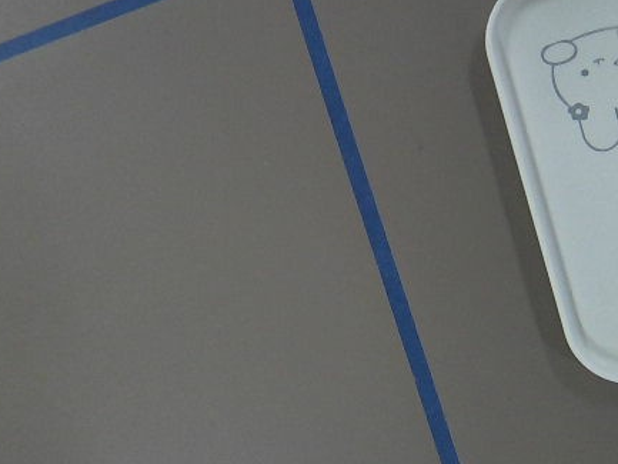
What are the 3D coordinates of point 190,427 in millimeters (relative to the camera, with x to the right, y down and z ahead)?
(-69, 114, 388)

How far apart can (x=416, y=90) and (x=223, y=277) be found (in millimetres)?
151

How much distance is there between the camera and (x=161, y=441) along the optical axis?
1.280ft

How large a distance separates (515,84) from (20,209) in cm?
29.2

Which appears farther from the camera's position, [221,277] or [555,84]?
[221,277]

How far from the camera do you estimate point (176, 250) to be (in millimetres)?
386

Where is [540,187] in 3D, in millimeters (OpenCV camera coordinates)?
(125, -24, 356)

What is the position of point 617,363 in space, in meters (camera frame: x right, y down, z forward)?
(0.165, 0.070, 0.351)

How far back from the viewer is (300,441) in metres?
0.380

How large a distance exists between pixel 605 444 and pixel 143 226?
11.26 inches

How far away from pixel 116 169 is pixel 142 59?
0.213 feet

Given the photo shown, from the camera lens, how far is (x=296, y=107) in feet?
1.227

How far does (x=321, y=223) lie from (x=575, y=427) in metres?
0.179

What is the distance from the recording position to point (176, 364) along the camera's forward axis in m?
0.388

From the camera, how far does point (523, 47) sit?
355 mm

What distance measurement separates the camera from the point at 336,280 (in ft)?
1.228

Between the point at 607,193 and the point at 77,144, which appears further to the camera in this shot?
the point at 77,144

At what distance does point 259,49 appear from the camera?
0.376 metres

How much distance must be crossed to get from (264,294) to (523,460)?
0.560 feet

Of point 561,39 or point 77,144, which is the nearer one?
point 561,39

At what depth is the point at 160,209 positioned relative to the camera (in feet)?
1.266
